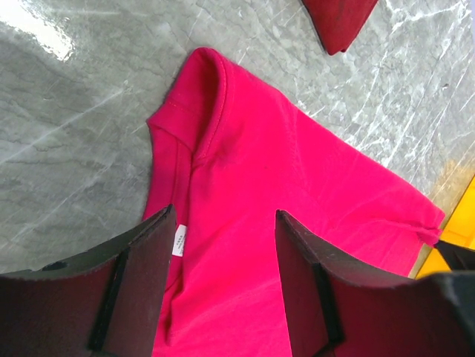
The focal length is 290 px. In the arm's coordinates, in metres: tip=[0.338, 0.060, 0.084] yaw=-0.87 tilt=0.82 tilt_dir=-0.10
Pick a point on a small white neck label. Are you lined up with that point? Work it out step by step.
Small white neck label: pixel (182, 227)
Spot straight below the gripper: (167, 177)
Offset right in the picture ≈ 0.009 m
Offset up in the picture ≈ -0.042 m
Picture right, in the arm's axes = (cos(yaw), sin(yaw)) = (cos(-0.87), sin(-0.87)) = (0.645, -0.764)
Picture up, in the arm's axes = (-sin(yaw), cos(yaw)) = (0.764, 0.645)
Move = offset right × picture right + offset up × picture up = 0.009 × (0.645, -0.764) + (-0.042) × (0.764, 0.645) = (-0.026, -0.034) m
Goal = tip + move = (0.338, 0.060) + (-0.026, -0.034) = (0.312, 0.026) m
Length of the move = √((-0.026)² + (-0.034)²) = 0.043 m
Lined up (within 0.02 m)? 0.043 ≥ 0.02, so no
